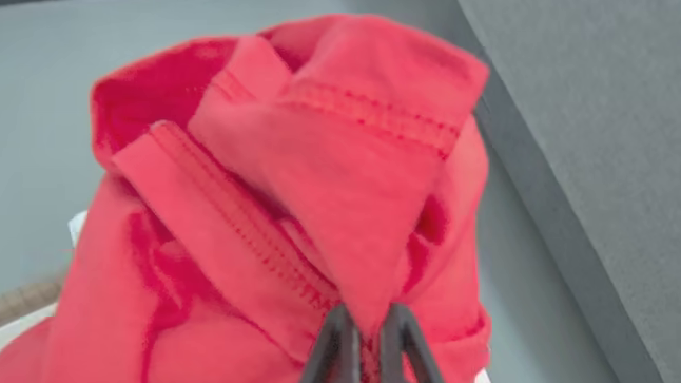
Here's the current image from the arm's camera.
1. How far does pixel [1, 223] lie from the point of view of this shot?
~37.0 cm.
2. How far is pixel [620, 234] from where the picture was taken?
~35.2 cm.
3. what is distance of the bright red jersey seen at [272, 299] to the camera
~10.4 cm.
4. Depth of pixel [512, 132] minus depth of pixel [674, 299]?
~10.9 cm.
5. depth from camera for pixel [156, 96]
~14.4 cm.
